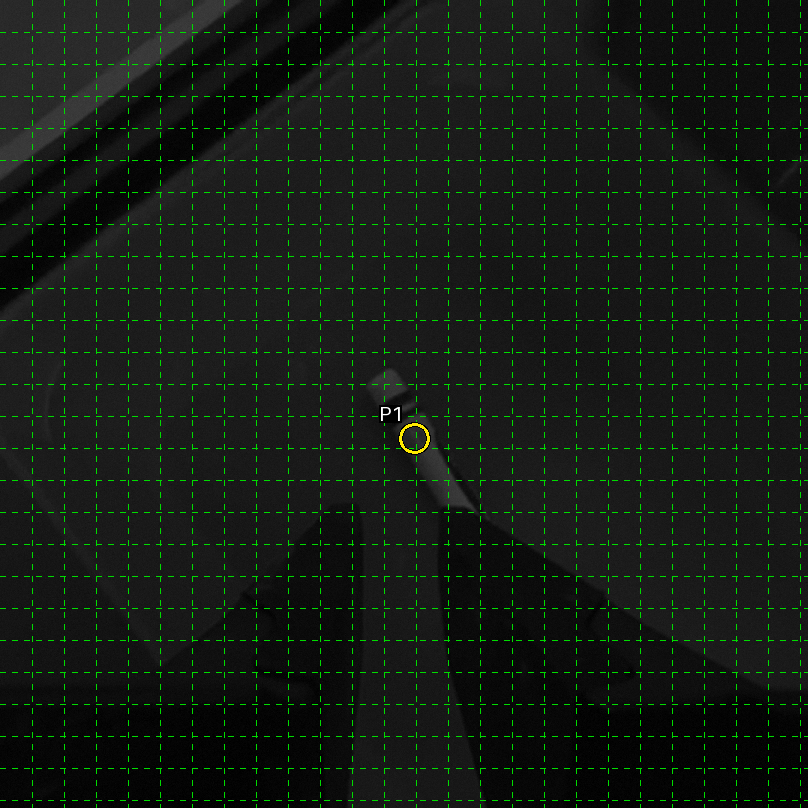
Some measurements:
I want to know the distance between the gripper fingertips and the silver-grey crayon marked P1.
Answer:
approx. 0.069 metres
